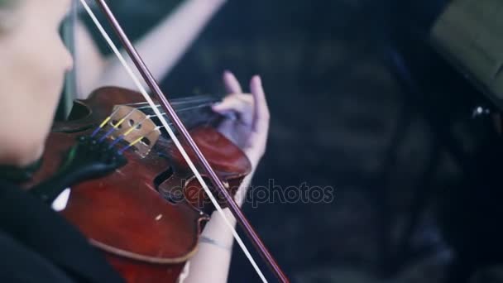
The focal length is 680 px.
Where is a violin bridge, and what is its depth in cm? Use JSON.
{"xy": [133, 128], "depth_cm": 50.1}
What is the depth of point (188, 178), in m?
0.514
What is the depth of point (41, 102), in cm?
40.6
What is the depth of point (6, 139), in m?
0.396
